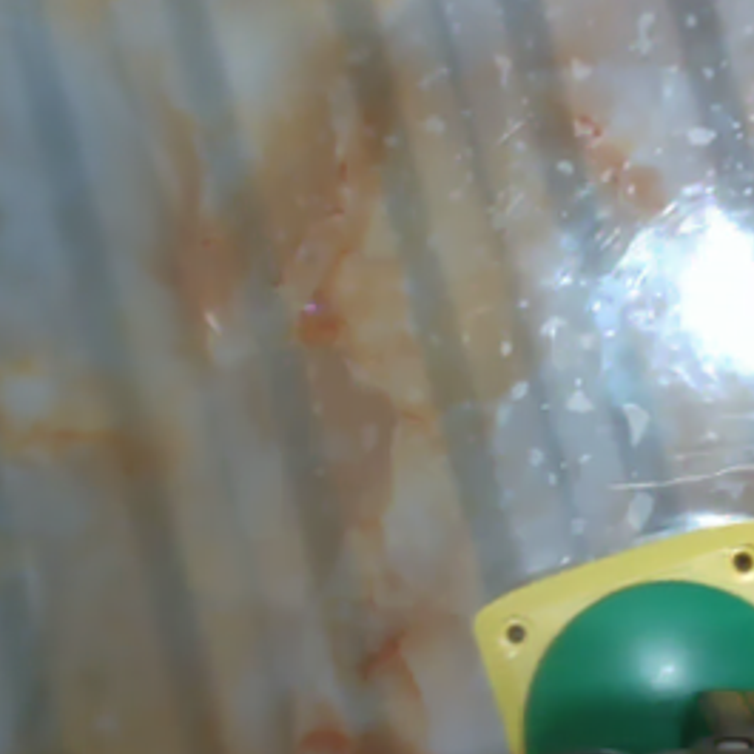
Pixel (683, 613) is 9cm above the table.
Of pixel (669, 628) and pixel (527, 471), pixel (669, 628) is higher.
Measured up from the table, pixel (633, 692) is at 9cm.
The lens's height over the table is 35cm.
